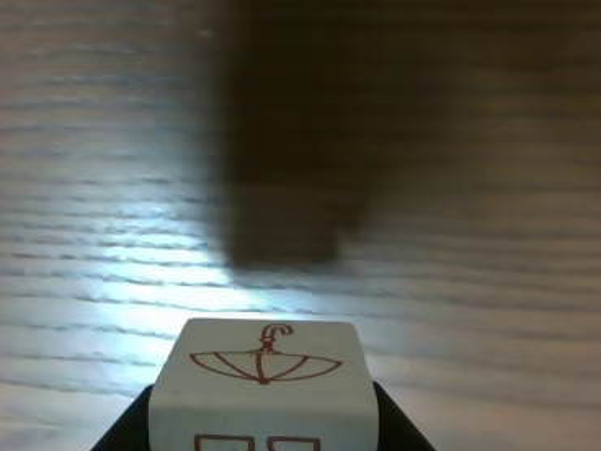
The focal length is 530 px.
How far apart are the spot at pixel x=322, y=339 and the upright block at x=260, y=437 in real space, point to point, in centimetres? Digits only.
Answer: 2.6
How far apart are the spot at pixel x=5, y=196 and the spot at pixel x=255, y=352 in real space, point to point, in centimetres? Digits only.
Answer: 7.3
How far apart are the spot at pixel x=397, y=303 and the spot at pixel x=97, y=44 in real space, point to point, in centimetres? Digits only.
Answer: 8.9
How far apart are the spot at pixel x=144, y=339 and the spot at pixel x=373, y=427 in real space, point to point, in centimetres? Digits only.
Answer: 7.3
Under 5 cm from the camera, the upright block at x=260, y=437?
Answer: No
